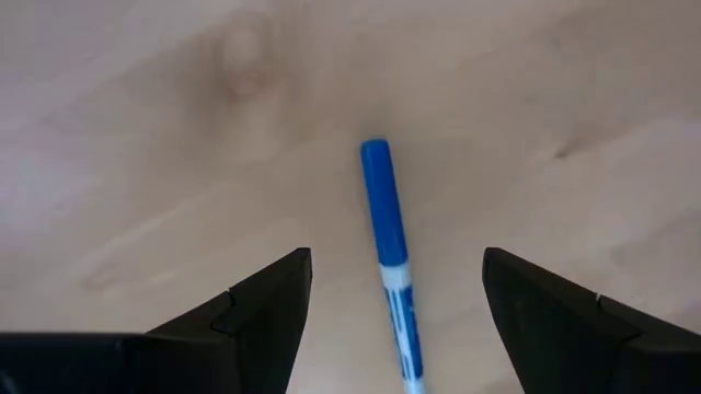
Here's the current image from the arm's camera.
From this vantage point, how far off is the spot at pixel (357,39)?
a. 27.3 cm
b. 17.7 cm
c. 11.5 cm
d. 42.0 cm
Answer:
c
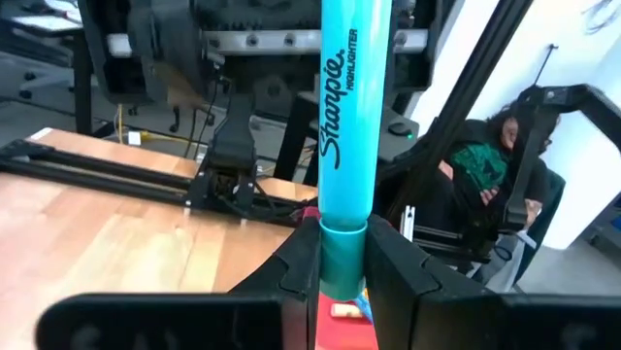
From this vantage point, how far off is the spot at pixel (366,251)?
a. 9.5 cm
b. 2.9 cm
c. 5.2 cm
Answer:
a
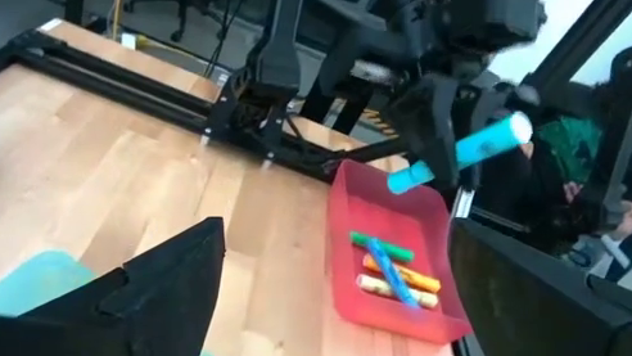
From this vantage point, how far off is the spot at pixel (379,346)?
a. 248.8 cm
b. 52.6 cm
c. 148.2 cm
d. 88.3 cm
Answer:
b
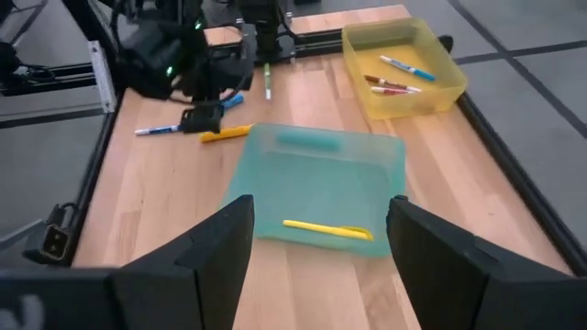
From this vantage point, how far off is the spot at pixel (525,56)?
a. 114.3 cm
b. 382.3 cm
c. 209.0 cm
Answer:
c
